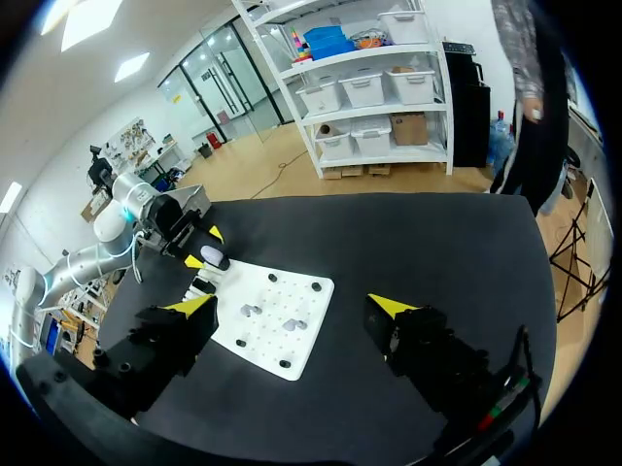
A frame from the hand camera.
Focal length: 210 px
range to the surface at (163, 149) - 12.0 ft
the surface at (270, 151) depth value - 9.1 ft
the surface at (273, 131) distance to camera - 11.1 ft
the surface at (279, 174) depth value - 7.3 ft
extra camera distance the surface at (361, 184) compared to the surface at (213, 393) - 4.5 ft
